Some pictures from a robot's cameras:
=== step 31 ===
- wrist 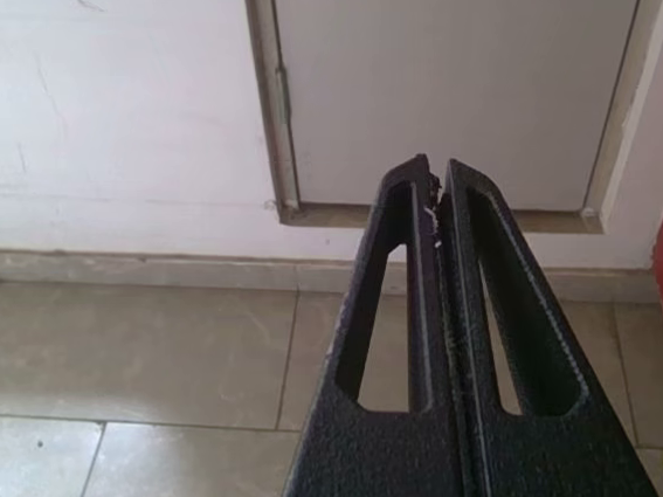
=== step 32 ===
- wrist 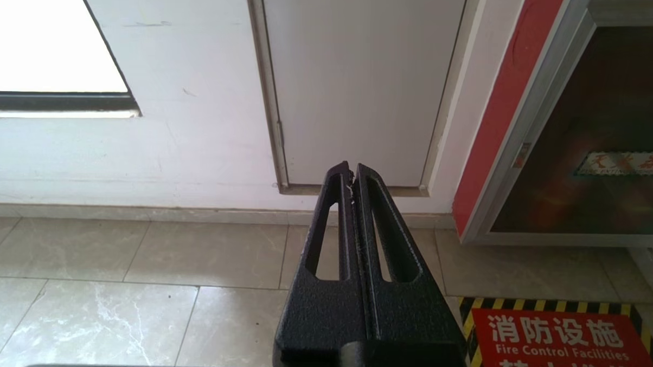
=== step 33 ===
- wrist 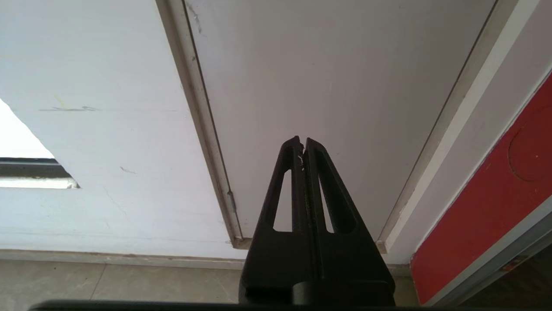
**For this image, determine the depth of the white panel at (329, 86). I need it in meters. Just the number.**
0.57

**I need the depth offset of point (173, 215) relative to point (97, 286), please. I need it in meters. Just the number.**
-0.24

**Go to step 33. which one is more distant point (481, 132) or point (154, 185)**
point (154, 185)

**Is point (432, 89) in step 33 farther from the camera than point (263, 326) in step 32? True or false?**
False.

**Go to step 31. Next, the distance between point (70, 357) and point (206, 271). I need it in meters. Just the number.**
0.29

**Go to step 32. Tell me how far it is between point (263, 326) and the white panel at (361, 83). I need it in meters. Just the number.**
0.85

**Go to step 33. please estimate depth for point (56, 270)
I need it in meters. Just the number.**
1.20

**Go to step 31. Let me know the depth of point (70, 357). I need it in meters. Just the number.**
1.42

